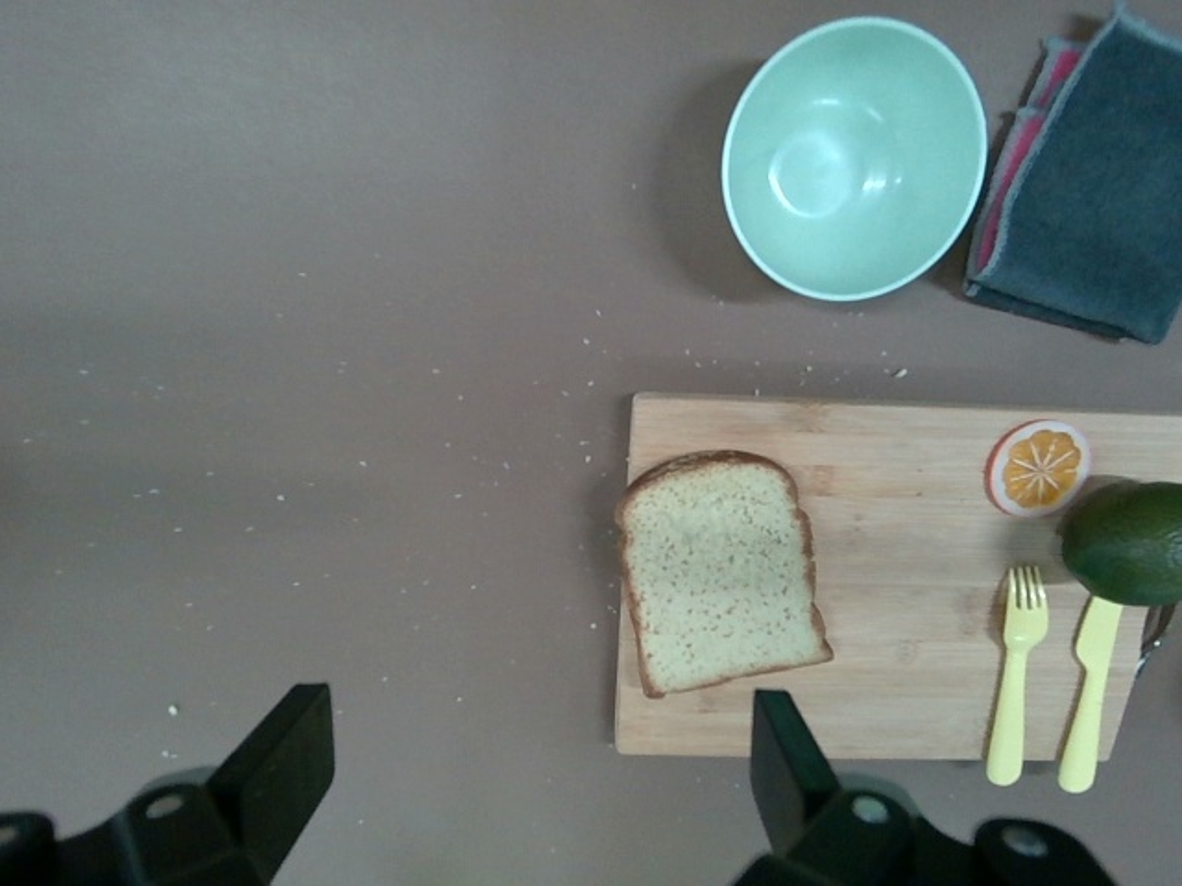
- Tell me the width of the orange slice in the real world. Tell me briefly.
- Looks like 6.1 centimetres.
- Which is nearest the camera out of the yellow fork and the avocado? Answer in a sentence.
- The avocado is closer to the camera.
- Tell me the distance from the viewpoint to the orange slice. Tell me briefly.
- Depth: 40.1 centimetres.
